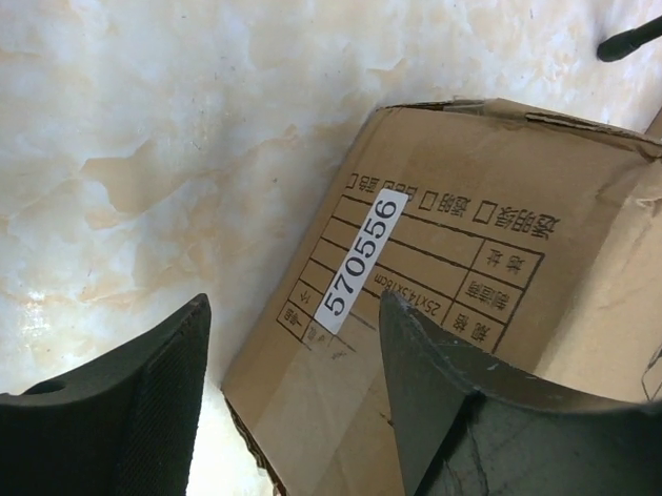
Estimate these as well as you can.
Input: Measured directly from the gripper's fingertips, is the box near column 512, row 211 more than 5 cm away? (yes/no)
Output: yes
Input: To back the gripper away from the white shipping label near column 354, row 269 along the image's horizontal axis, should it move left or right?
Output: left
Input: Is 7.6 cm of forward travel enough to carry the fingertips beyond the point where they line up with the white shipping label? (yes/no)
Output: yes
